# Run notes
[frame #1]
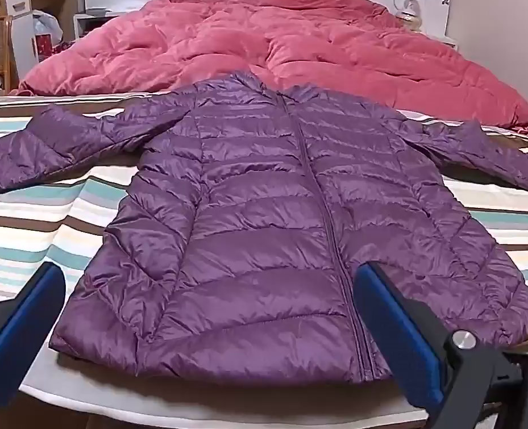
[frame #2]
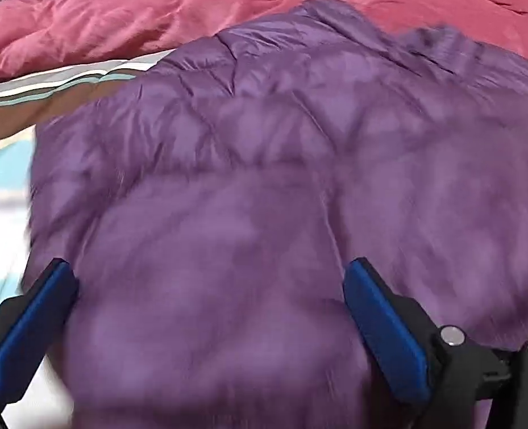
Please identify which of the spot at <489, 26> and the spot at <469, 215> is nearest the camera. The spot at <469, 215> is in front.
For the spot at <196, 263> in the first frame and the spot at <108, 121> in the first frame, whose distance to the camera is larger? The spot at <108, 121> in the first frame is deeper.
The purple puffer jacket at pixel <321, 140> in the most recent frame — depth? 16.1 centimeters, roughly.
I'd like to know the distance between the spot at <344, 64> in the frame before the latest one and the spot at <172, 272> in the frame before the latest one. The distance is about 84.5 centimeters.
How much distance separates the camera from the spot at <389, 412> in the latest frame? Somewhere near 8.8 centimeters.
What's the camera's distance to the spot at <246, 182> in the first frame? Roughly 39.5 centimeters from the viewpoint.
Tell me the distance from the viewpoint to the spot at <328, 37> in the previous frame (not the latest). It's 115.3 centimeters away.
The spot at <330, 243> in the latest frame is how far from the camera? 12.2 centimeters, roughly.
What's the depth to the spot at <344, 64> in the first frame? Somewhere near 92.1 centimeters.
